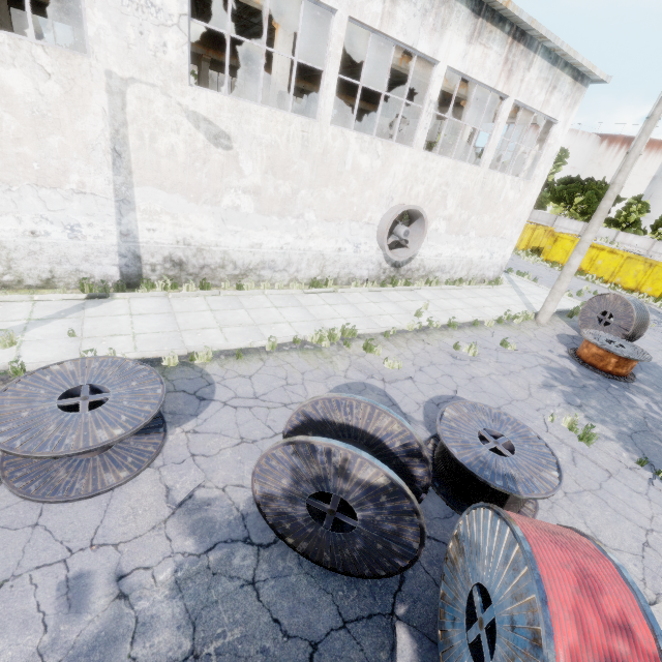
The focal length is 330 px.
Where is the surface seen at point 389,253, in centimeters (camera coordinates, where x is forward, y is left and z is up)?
(1334, -235, 310)

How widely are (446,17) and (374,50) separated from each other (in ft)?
9.91

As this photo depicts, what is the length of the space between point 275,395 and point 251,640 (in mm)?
3964

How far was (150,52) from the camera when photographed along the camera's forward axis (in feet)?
24.8

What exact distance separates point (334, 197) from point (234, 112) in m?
4.02

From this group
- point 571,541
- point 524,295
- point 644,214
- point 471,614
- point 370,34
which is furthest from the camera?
point 644,214

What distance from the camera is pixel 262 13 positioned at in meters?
16.8

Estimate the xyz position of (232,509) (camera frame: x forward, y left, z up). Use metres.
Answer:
(4.68, 1.40, -2.52)

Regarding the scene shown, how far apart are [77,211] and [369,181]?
8.95 meters

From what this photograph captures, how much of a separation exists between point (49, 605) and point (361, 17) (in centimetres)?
1358

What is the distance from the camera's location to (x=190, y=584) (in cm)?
382

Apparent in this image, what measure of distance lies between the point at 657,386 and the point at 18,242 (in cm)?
1937

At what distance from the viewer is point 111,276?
9.42 meters

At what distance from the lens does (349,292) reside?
13203 mm

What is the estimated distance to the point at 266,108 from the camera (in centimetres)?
924

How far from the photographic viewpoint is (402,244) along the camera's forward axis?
14.3 m

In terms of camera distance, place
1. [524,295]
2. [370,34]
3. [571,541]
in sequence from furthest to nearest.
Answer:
[524,295] → [370,34] → [571,541]

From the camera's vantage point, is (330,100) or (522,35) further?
(522,35)

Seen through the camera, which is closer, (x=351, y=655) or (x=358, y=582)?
(x=351, y=655)

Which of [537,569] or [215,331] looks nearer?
[537,569]

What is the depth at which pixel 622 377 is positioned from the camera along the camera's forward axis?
440 inches

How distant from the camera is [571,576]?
2.65 m

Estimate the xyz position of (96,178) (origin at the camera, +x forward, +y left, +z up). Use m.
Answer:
(8.20, 5.80, 3.78)
